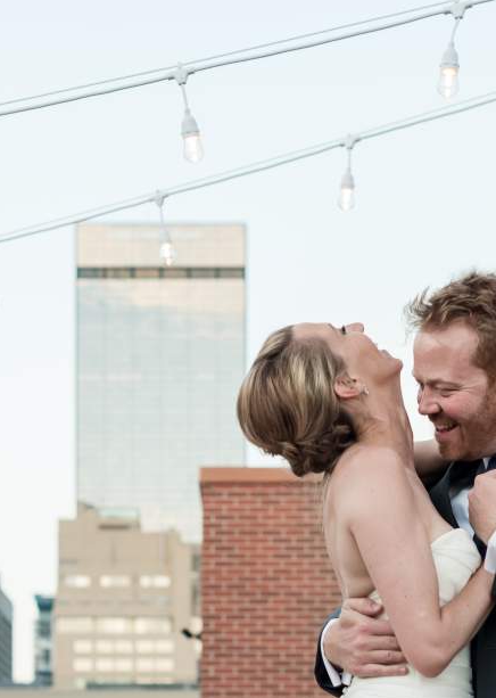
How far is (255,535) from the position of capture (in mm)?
14127

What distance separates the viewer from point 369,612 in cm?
327

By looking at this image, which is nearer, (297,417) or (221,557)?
(297,417)

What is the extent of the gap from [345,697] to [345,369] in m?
0.66

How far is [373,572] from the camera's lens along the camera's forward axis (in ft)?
10.4

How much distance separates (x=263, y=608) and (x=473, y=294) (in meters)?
11.0

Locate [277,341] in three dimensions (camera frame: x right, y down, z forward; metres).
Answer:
(0.06, -0.02, 3.35)

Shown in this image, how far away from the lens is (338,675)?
11.5 feet

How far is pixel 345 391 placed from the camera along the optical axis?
334 centimetres

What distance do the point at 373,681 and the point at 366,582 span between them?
195mm

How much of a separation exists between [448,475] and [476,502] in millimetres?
318

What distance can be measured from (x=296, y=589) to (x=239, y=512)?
31.4 inches

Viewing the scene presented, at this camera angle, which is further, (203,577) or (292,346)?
(203,577)

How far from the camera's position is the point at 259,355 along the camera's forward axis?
3339 millimetres

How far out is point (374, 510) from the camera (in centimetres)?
319

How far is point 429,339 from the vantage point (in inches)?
129

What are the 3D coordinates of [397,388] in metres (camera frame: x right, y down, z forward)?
(0.30, 0.08, 3.41)

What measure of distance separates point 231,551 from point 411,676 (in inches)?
433

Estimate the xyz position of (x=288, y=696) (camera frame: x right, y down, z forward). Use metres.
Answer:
(0.33, 2.87, 13.83)

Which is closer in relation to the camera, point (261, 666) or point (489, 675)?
point (489, 675)

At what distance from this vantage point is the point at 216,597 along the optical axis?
14.1m
